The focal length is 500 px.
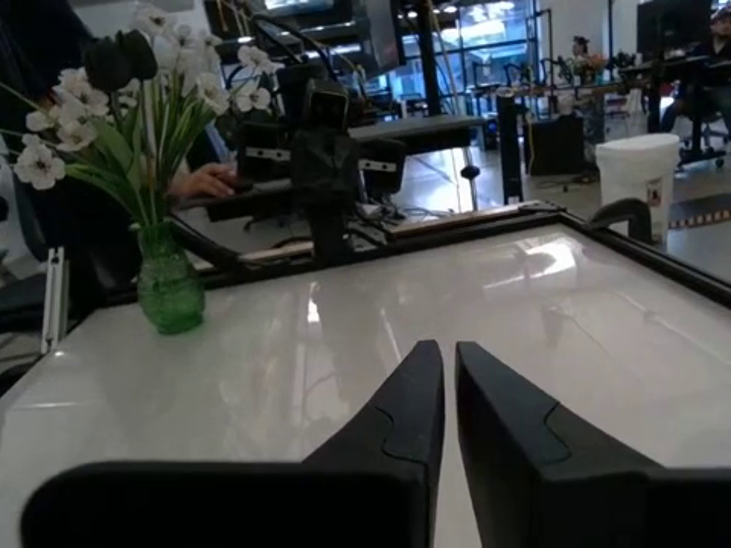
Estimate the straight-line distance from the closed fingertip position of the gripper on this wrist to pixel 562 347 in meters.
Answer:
0.363

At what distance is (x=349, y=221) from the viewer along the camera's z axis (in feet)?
2.628

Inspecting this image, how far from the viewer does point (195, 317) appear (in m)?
0.631

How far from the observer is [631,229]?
0.683 metres

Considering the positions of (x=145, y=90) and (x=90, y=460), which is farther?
(x=145, y=90)

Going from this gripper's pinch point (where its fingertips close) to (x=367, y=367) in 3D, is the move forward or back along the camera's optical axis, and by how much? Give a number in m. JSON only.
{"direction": "forward", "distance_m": 0.358}

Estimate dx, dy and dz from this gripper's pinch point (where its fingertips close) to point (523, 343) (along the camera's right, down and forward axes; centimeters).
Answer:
(12.9, 4.6, 34.4)

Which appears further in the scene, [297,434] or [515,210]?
[515,210]

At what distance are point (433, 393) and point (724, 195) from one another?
4.343m

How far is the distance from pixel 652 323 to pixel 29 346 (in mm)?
824

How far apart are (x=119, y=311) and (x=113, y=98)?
0.366 metres

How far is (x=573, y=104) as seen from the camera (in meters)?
4.730

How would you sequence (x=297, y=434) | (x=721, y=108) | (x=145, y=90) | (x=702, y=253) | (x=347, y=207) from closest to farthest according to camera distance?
(x=297, y=434), (x=145, y=90), (x=347, y=207), (x=702, y=253), (x=721, y=108)

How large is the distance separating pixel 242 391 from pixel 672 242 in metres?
3.097

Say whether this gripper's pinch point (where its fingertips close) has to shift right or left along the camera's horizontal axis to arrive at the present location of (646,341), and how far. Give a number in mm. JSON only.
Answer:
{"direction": "right", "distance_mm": 227}

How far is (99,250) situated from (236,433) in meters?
0.488

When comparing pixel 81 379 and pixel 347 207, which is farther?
pixel 347 207

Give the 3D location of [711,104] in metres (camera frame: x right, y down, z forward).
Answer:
(3.278, -1.610, 4.395)

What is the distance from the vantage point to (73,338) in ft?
2.208

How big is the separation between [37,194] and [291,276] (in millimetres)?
352

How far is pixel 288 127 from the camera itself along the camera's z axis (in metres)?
0.579

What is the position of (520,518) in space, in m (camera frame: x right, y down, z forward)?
(0.022, 0.035, 0.069)

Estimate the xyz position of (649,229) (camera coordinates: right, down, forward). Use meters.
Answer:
(0.410, -0.065, 0.680)

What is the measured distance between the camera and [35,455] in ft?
1.415

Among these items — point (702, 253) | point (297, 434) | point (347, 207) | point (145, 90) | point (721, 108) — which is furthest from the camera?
point (721, 108)

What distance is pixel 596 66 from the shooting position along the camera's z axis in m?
4.619

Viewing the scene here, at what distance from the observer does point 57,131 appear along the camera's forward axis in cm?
50.3
